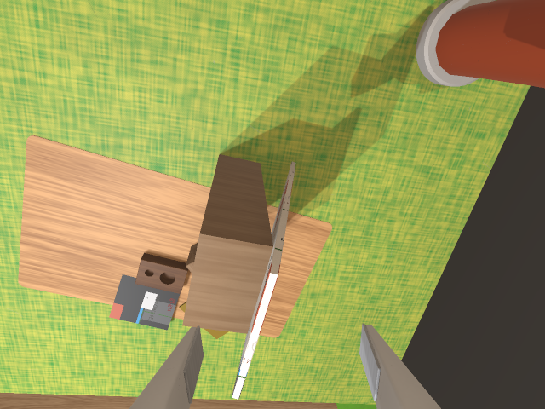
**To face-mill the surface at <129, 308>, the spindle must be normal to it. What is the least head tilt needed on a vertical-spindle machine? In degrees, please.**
13 deg.

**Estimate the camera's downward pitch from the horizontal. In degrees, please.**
65 deg.

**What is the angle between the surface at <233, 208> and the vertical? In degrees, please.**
0 deg.

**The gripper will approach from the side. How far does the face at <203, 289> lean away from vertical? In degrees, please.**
90 deg.

